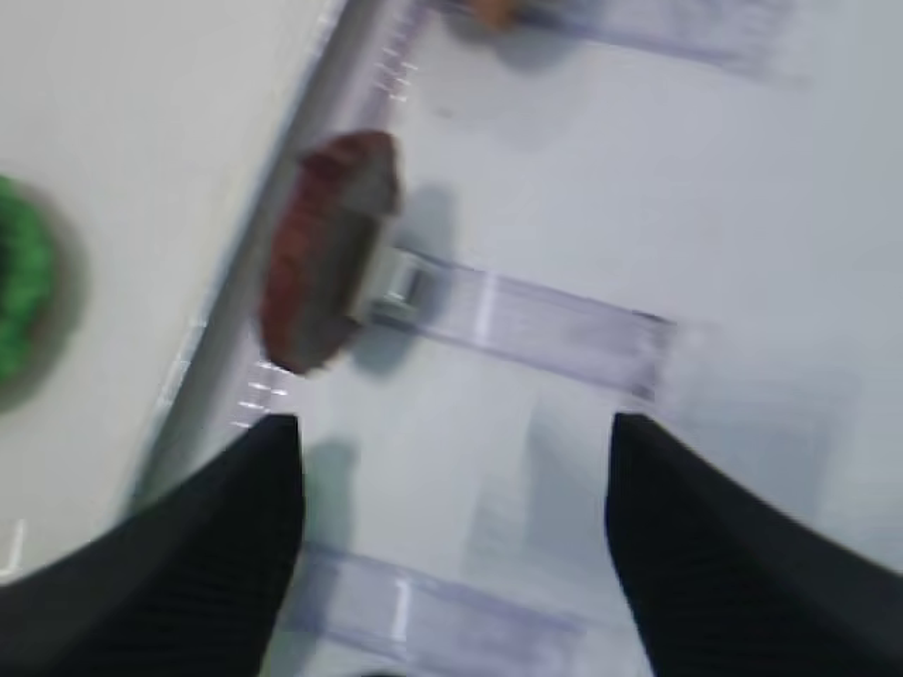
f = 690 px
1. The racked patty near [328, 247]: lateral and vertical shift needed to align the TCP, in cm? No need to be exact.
left by 4, up by 1
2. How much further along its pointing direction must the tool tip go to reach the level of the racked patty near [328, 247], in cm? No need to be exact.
10
